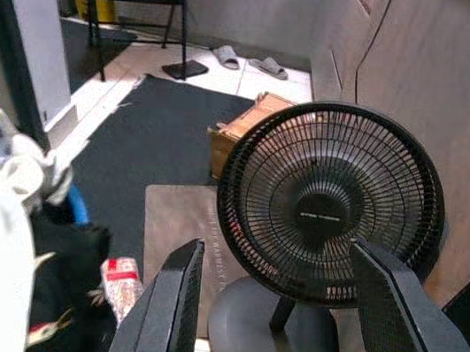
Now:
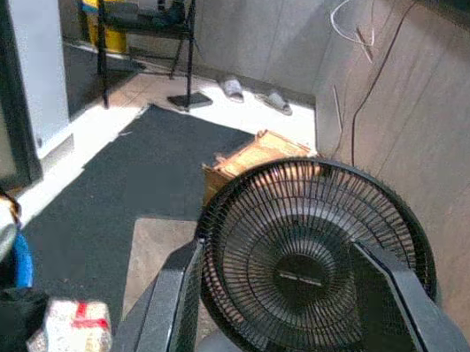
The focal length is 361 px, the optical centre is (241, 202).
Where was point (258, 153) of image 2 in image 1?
[260, 115]
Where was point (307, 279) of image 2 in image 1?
[326, 216]
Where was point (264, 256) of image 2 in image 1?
[284, 198]
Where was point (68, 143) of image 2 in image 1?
[71, 116]
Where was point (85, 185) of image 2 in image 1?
[92, 155]
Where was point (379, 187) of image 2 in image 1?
[389, 127]
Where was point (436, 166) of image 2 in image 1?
[440, 108]
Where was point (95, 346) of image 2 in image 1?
[130, 294]
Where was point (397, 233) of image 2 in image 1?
[408, 167]
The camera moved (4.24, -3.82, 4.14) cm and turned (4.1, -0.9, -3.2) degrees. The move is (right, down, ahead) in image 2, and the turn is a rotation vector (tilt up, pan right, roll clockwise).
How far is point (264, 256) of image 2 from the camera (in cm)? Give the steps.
Match in image 1: (284, 198)
Lens distortion: small
Corrected for the turn = (284, 198) rotated by (-4.1, 0.9, 3.2) degrees = (289, 226)
Parallax in y = 226 − 256 = -30 px
Pixels from centre = 226 − 202 = 24 px
Depth = (focal length × move down − pixels from centre × move ahead) ÷ parallax = (361 × (-3.82) − 24 × 4.14) ÷ (-30) = (-1379.02 − 99.36) ÷ (-30) = -1478.38 ÷ (-30) = 49.3 cm
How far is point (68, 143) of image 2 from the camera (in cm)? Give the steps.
Match in image 1: (71, 116)
Lens distortion: small
Corrected for the turn = (71, 116) rotated by (-4.1, 0.9, 3.2) degrees = (85, 134)
Parallax in x = 85 − 68 = 17 px
Pixels from centre = 85 − 241 = -156 px
Depth = (focal length × move right − pixels from centre × move ahead) ÷ parallax = (361 × 4.24 − (-156) × 4.14) ÷ 17 = (1530.64 − (-645.84)) ÷ 17 = 2176.48 ÷ 17 = 128.0 cm
